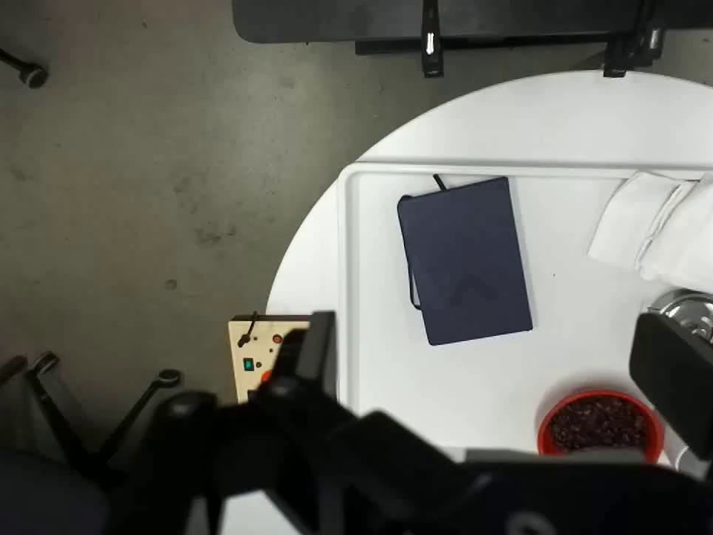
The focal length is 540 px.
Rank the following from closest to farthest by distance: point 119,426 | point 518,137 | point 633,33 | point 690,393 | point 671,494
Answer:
point 671,494 < point 690,393 < point 633,33 < point 518,137 < point 119,426

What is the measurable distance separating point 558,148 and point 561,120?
35mm

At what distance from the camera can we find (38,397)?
6.031ft

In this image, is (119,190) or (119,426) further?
(119,426)

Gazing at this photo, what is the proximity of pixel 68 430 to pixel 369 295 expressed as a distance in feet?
4.977

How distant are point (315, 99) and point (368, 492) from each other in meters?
1.462

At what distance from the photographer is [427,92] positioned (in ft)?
4.618

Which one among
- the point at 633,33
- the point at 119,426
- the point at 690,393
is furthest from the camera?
the point at 119,426

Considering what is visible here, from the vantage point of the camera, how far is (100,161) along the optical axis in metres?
1.623

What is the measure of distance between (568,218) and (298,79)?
96.3cm

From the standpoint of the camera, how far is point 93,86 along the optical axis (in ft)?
5.106

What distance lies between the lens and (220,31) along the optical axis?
145.6 cm

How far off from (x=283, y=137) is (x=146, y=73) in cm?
41.0

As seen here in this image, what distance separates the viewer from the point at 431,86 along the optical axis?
1.401m

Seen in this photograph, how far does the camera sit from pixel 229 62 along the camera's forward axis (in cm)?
147.4

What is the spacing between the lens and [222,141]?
154.1 centimetres

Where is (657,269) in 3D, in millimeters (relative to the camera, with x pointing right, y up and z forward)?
(385, -2, 681)

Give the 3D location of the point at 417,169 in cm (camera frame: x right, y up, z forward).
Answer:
(8.0, 12.8, 70.7)

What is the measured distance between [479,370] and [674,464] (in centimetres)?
28.7

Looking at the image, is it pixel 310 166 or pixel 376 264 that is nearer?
pixel 376 264

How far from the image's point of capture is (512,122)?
0.693m

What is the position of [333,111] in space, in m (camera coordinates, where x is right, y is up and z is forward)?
(-0.059, 0.418, 1.463)

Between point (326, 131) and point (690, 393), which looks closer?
point (690, 393)
